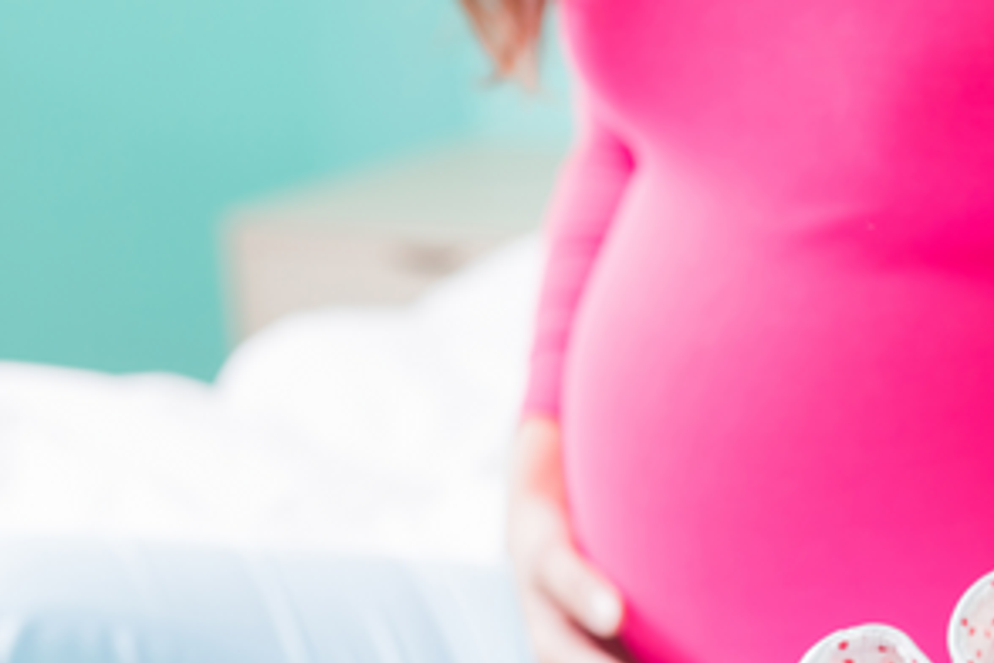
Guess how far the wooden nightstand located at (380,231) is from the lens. around 180.6 centimeters
